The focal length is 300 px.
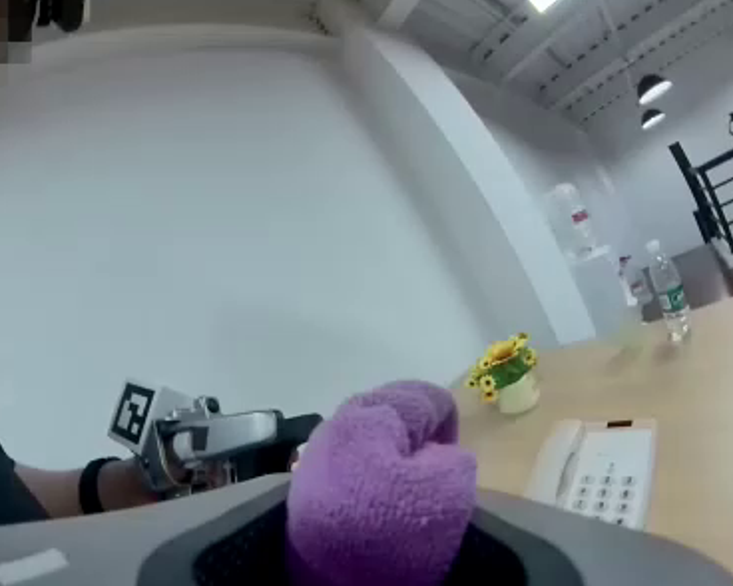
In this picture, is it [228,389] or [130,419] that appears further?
[228,389]

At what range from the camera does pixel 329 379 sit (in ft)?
3.004

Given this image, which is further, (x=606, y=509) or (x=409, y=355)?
(x=409, y=355)

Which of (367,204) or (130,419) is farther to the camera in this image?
(367,204)

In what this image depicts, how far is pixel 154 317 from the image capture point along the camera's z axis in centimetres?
73.4

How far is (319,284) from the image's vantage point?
1028 mm

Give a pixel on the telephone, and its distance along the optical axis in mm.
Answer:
[594, 471], 301 mm

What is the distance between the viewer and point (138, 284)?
0.742 meters

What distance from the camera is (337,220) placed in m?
1.169

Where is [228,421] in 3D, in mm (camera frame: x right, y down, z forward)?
(-107, 96, 204)

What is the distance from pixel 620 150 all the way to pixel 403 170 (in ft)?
17.134

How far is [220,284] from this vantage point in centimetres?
86.2

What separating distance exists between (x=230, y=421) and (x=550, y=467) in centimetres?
41.7

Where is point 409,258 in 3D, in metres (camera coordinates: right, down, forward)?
(0.182, -0.151, 1.284)

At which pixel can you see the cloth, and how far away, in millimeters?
(375, 519), 53 millimeters

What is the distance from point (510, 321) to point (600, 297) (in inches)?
31.35

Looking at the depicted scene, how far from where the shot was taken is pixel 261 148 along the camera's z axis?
3.695ft

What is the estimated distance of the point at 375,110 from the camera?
5.022ft

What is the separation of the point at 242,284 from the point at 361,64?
1411 millimetres
